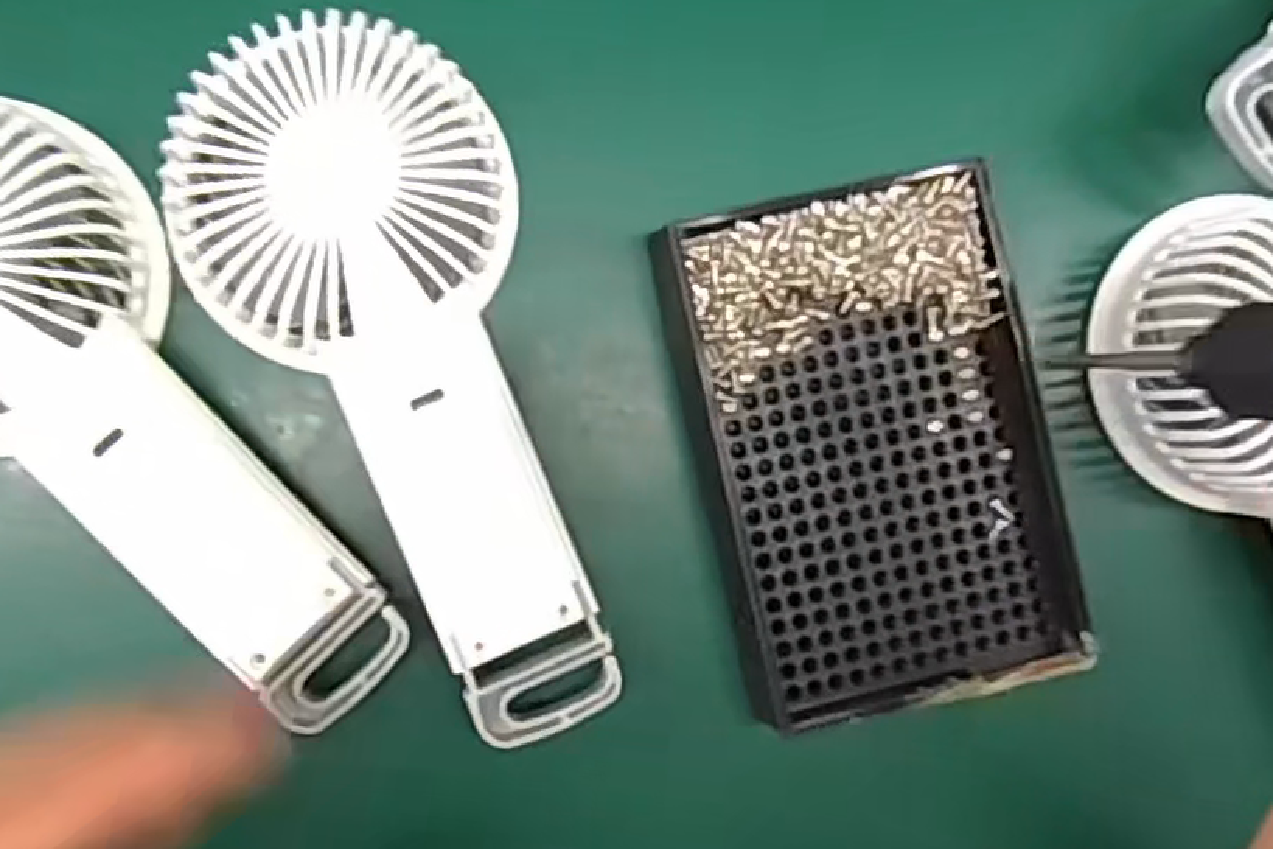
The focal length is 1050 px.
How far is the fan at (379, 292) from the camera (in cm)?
25.9
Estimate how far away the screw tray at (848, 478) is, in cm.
27.8
